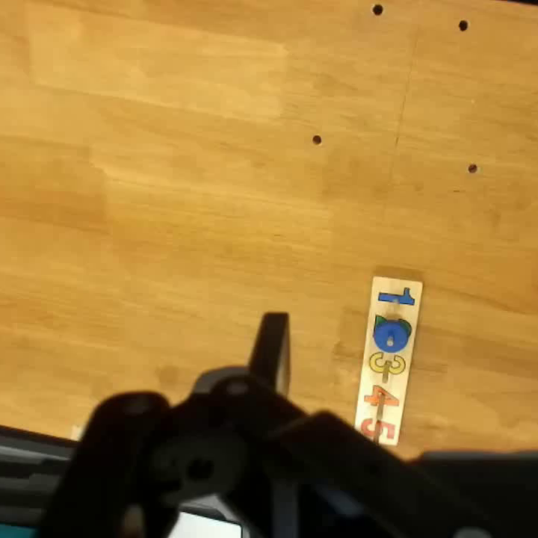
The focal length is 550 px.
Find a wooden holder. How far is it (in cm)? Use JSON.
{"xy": [395, 379], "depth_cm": 63.7}
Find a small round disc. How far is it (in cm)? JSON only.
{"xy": [380, 336], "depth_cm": 61.9}
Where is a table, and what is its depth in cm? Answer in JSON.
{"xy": [161, 261], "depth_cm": 63.1}
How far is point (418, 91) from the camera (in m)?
0.528
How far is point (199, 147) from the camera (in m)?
0.578
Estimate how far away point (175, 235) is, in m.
0.617
